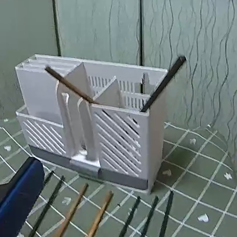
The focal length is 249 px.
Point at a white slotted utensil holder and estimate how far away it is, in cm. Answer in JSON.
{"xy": [91, 120], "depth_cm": 33.7}
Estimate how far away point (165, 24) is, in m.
0.73
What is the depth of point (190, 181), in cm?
40.1
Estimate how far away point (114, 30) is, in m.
0.85
